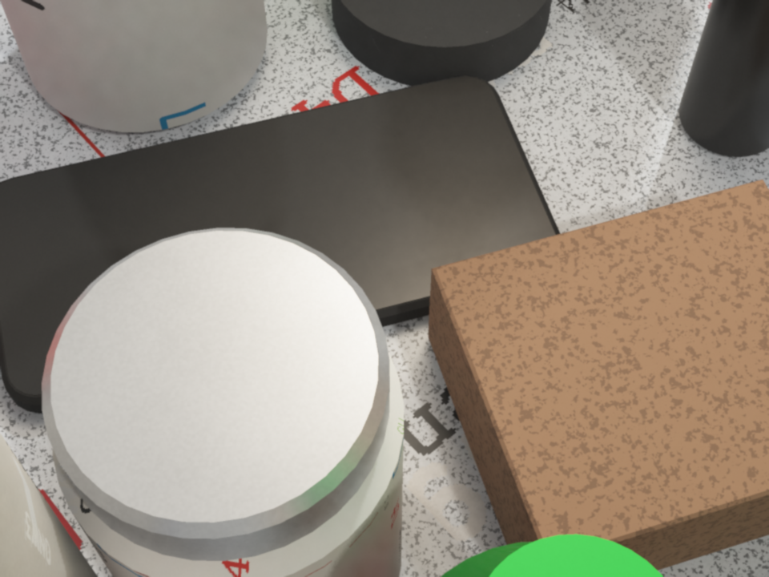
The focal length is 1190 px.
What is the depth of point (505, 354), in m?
0.28
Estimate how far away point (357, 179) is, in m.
0.34
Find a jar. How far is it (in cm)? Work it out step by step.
Location: (228, 413)
Opposite edges: (42, 402), (403, 402)
Size in pixels = 403 - 42 = 361 px
Actual size ~ 6.4 cm
Depth = focal length * actual size / size in pixels = 1190 * 6.4 / 361 = 21.1 cm
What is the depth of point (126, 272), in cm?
21.4
